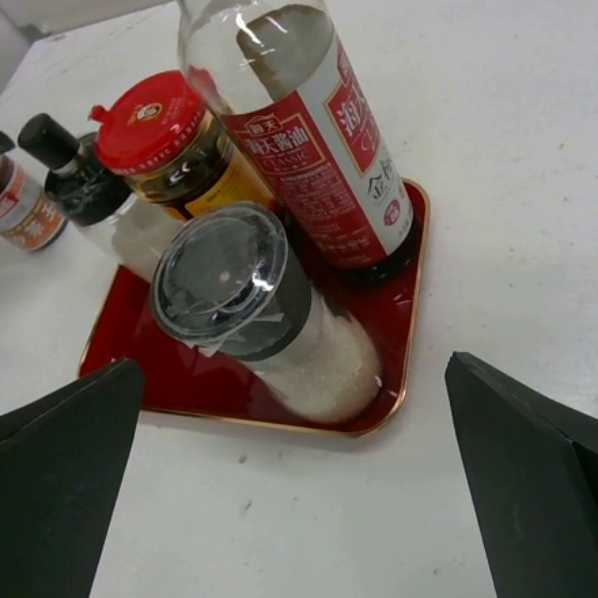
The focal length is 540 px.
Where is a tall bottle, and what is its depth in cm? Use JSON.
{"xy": [261, 52], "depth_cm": 19.9}
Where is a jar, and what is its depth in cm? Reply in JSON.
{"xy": [234, 294], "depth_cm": 20.0}
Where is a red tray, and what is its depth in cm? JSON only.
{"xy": [189, 382], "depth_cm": 35.6}
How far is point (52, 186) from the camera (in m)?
0.32
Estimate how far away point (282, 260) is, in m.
0.20
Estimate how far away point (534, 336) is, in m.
0.28
